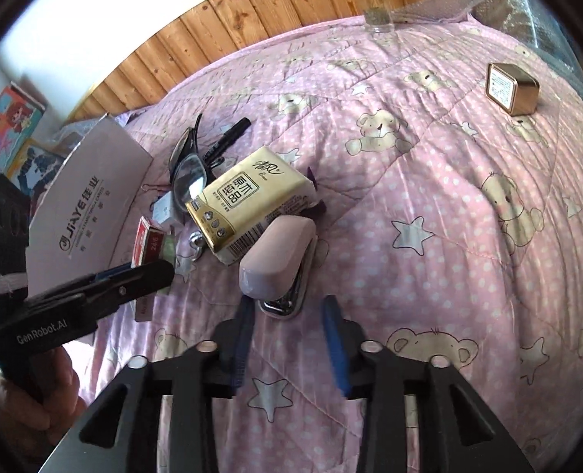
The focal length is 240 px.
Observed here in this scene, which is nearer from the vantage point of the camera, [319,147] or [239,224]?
[239,224]

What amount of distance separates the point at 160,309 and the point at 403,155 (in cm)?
23.8

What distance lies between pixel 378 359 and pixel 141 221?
0.169 metres

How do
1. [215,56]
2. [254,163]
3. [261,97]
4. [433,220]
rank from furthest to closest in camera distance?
[215,56] → [261,97] → [254,163] → [433,220]

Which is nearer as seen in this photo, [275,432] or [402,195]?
[275,432]

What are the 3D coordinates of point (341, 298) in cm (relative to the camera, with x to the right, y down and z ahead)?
(2.9, 3.6, 13.2)

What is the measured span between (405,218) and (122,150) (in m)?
0.379

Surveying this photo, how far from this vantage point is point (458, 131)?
0.154 meters

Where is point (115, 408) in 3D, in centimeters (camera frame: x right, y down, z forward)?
(-5.5, 5.4, 4.3)

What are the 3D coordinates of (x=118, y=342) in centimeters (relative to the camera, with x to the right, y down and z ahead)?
(-17.7, 10.8, 17.6)

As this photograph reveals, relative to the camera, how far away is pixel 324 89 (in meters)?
0.251

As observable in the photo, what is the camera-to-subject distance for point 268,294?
0.106 m

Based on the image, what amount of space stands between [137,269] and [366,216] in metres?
0.151

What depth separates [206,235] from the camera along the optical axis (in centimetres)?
14.2

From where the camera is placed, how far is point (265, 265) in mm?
107

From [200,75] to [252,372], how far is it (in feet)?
2.367

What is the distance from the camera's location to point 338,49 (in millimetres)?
317

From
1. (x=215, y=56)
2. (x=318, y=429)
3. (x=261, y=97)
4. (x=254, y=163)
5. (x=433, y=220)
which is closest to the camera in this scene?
(x=318, y=429)

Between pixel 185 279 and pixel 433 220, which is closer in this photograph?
pixel 433 220

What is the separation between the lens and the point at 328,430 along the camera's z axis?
3.72 inches

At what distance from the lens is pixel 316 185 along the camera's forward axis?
0.583 feet

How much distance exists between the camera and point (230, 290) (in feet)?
0.529

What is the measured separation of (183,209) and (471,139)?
0.880ft
